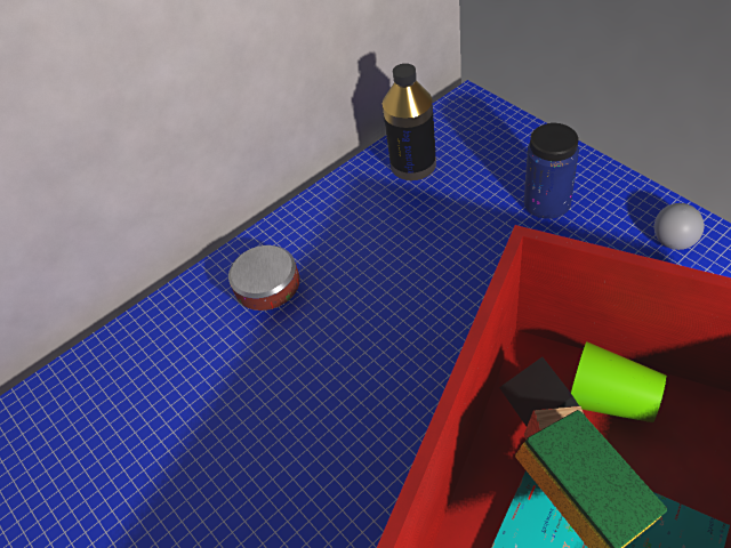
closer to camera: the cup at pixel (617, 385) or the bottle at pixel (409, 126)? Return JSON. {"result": "cup"}
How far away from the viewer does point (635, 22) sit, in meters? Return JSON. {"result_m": 2.356}
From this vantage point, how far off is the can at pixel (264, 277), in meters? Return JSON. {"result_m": 0.867}
